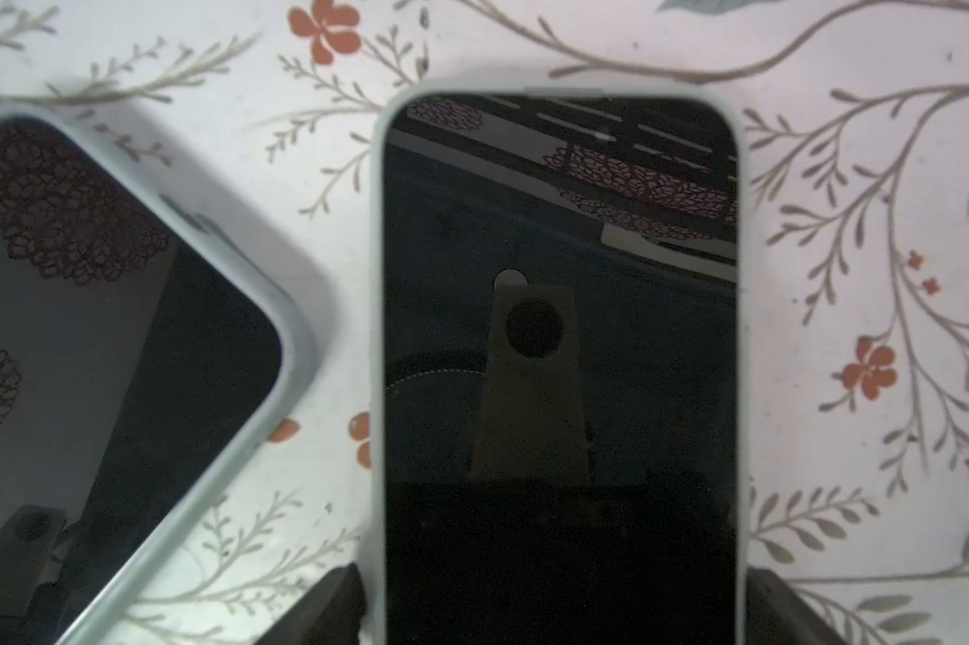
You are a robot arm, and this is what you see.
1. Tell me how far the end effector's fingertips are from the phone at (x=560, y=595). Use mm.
2
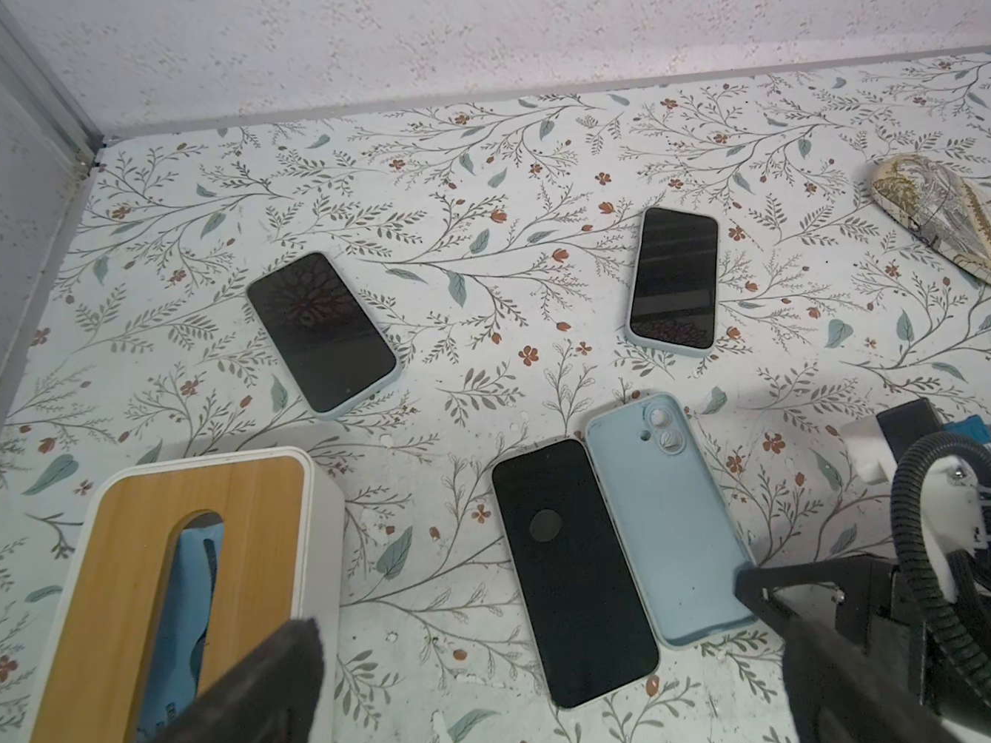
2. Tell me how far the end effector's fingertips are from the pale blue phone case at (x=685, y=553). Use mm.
257
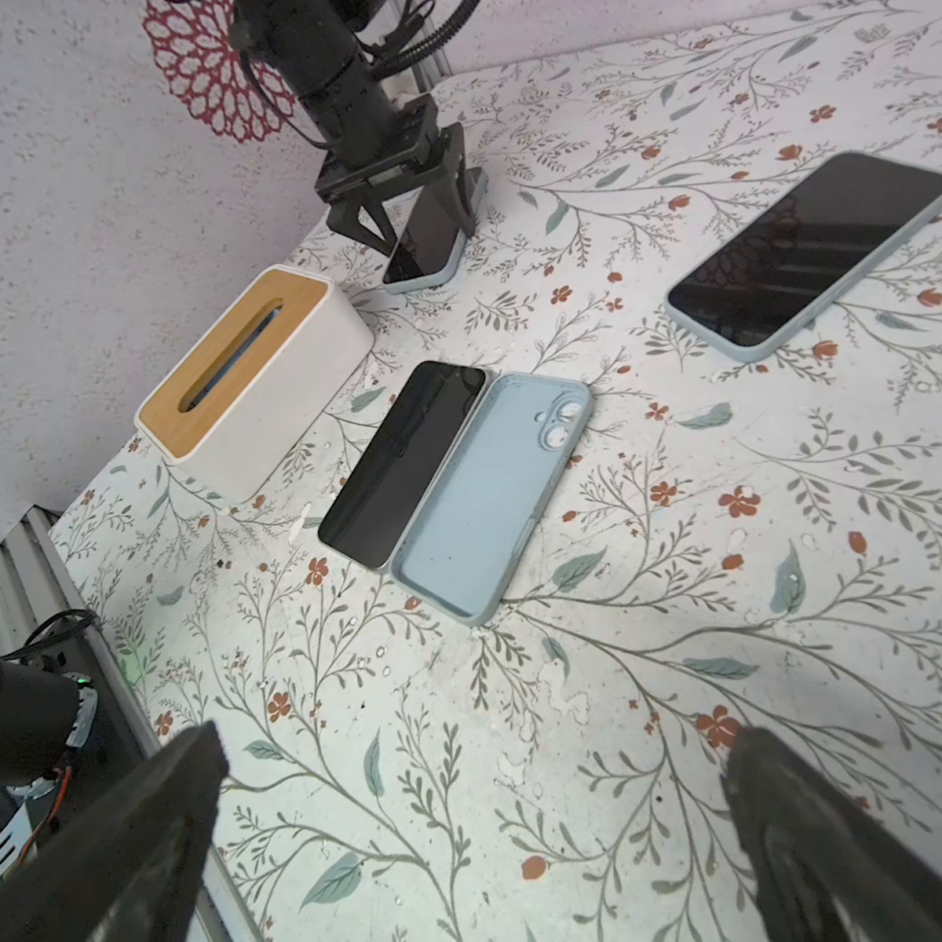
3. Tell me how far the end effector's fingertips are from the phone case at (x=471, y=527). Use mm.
219
